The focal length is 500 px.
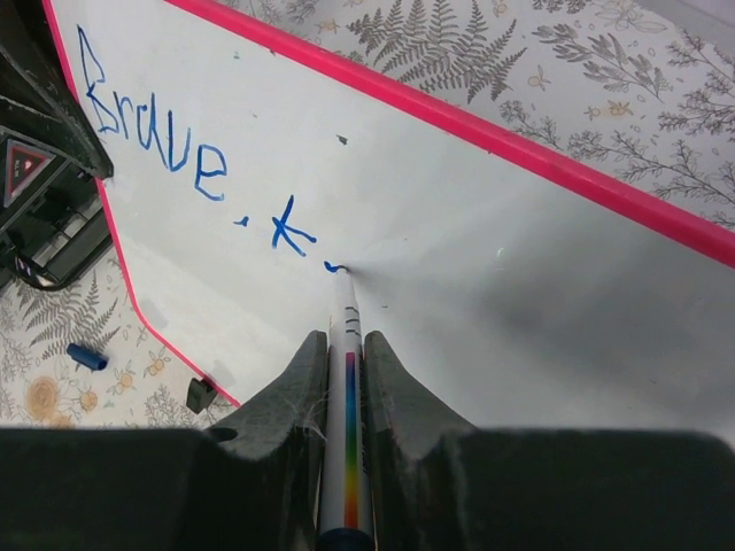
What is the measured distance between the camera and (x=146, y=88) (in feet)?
0.730

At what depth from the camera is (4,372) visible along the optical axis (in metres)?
0.473

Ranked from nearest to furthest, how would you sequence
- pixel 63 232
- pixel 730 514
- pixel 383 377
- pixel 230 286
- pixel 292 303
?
1. pixel 730 514
2. pixel 383 377
3. pixel 292 303
4. pixel 230 286
5. pixel 63 232

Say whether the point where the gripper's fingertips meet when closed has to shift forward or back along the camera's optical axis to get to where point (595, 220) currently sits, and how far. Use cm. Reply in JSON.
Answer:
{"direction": "back", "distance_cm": 2.0}

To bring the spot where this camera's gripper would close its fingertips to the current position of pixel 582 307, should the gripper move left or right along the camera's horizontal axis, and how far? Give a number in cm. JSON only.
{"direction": "right", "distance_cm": 6.8}

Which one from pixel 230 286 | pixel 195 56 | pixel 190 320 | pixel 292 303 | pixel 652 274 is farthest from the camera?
pixel 190 320

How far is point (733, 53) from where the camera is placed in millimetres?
350

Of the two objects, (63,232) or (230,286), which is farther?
(63,232)

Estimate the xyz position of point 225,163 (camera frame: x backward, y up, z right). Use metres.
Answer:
(-0.215, 0.049, -0.062)

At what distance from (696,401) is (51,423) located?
19.72 inches

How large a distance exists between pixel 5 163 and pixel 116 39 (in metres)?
0.351

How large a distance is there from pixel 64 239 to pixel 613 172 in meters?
0.483

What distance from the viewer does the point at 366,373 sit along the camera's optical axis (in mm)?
116

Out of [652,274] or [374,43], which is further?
[374,43]

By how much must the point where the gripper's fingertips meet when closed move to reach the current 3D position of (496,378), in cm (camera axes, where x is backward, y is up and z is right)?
(-3.5, -1.8, 5.4)

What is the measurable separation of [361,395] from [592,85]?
0.349 m

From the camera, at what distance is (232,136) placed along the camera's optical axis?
0.202 meters

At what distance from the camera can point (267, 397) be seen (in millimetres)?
93

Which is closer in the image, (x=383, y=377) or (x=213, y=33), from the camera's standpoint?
(x=383, y=377)

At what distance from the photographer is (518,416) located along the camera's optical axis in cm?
19.0

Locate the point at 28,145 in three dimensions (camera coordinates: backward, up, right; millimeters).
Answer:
(-462, 125, -327)

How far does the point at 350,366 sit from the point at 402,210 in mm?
65

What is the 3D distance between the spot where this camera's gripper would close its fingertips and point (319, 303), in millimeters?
80

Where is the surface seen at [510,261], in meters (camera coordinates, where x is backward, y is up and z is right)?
(-0.152, 0.004, 0.043)

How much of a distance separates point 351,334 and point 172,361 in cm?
32.6

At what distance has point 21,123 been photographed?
0.279m

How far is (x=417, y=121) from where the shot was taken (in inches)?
5.77
